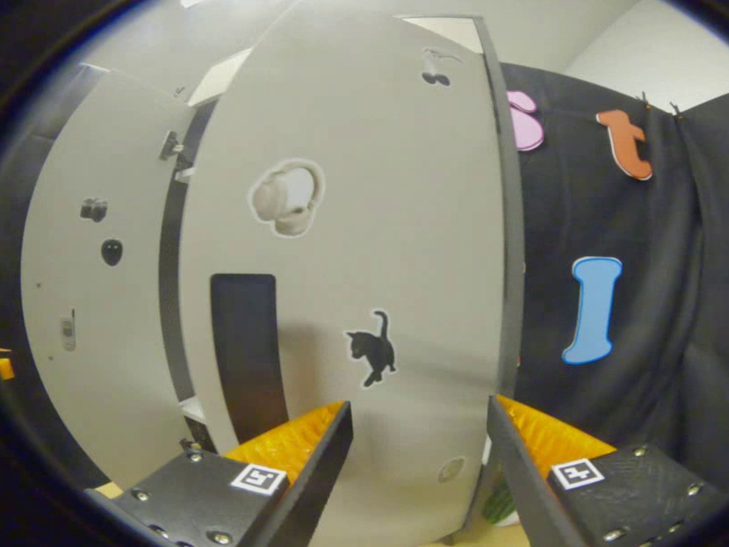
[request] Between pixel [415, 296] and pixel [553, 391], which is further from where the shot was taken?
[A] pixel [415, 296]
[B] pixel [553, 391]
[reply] B
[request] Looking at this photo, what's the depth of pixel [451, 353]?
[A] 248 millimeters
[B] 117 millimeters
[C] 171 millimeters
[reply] A
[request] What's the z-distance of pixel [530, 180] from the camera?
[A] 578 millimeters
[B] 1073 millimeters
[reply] A
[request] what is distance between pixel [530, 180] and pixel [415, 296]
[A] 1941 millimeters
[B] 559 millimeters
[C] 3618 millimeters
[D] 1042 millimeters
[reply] B
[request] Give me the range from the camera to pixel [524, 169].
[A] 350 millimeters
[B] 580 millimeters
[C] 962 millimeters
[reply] B
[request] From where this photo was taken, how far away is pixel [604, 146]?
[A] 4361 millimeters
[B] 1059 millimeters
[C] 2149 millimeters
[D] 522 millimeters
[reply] D
